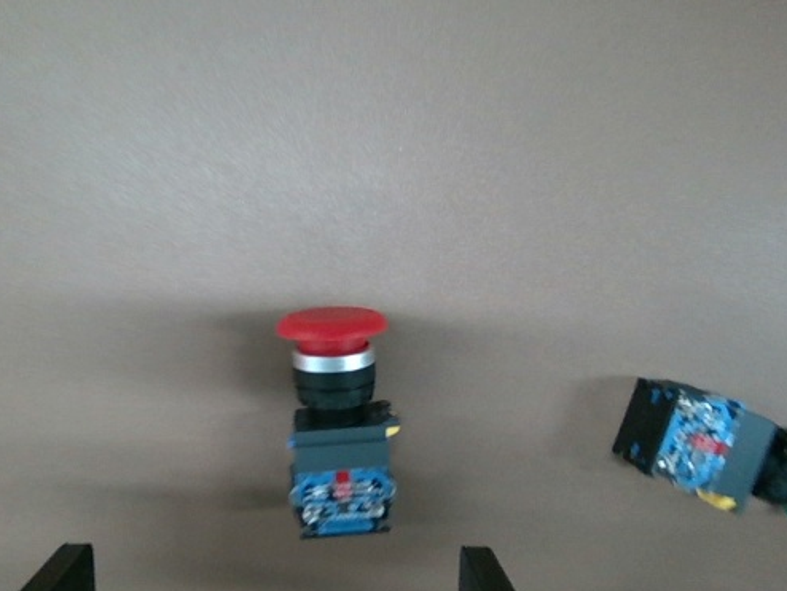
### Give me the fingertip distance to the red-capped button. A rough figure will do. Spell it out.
Seventy-five millimetres

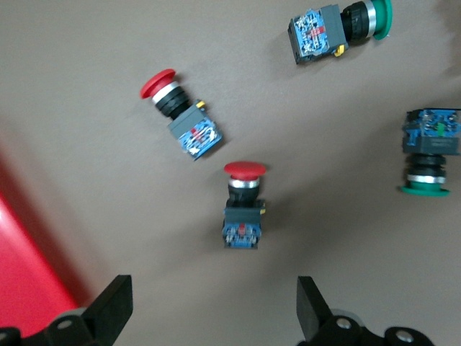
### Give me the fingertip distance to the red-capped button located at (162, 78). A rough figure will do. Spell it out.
One hundred sixty-eight millimetres

